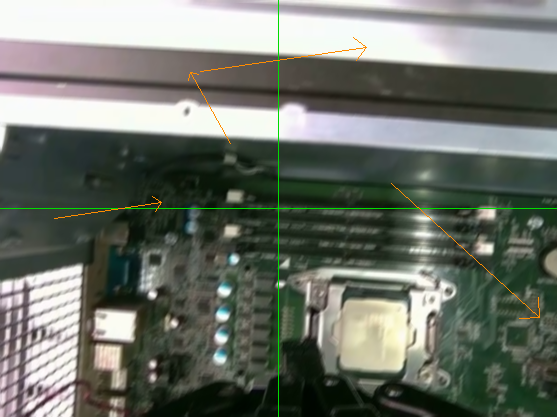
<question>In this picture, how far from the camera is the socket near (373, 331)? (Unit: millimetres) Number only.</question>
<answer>216</answer>
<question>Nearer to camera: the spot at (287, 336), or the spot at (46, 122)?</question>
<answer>spot at (46, 122)</answer>
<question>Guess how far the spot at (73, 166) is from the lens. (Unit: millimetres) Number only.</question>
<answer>129</answer>
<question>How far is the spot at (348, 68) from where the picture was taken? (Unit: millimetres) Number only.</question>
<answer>78</answer>
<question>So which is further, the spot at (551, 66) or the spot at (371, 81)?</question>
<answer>spot at (551, 66)</answer>
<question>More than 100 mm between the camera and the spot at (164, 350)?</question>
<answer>Yes</answer>
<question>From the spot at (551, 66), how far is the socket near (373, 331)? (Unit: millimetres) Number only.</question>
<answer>225</answer>
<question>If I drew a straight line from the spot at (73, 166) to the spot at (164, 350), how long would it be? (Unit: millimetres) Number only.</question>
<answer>142</answer>
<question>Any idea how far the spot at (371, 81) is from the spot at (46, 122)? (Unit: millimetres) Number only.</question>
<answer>72</answer>
